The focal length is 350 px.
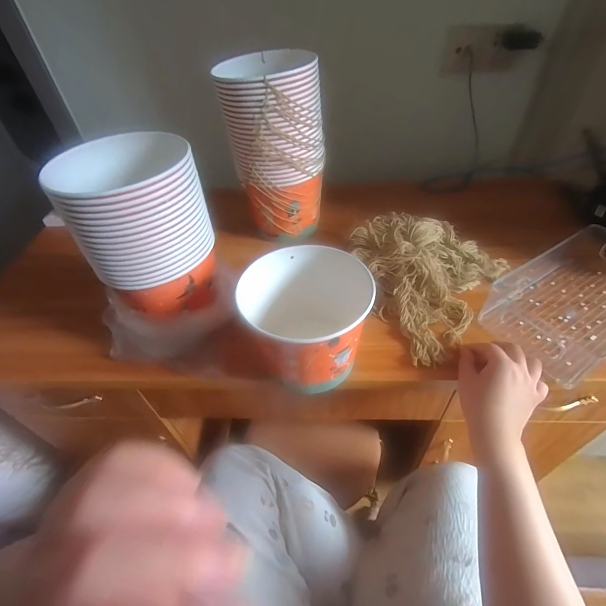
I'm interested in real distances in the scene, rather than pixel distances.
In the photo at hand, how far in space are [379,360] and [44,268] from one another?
27.23 inches

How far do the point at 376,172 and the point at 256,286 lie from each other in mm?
516

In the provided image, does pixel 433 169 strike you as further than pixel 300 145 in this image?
Yes

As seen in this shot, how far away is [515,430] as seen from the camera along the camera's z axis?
1.316ft

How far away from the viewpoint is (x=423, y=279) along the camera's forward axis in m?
0.548

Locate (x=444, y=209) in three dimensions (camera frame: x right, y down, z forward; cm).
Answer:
(31.7, -20.9, 77.2)

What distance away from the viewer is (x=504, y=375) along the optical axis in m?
0.411

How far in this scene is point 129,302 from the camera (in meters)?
0.469

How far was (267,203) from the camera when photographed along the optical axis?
2.032 ft

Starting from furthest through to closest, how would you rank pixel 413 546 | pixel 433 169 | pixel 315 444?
pixel 433 169, pixel 315 444, pixel 413 546

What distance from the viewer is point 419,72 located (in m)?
0.707

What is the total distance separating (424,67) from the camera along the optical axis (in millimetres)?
702

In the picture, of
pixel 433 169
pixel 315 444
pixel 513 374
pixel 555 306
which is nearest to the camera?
pixel 513 374

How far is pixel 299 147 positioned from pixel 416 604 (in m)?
0.651

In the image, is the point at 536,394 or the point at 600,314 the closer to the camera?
the point at 536,394

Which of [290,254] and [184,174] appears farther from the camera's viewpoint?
[290,254]

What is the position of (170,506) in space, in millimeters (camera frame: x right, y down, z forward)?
(-47, 72, 122)

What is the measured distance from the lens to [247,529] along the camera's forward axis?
0.484 m

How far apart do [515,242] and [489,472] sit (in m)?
0.479

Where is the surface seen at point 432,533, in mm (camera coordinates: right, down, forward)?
(177, 315, 472)

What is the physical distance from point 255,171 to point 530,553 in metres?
0.598

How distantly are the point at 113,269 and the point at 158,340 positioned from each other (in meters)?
0.128

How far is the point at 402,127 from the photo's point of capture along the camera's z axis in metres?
0.757
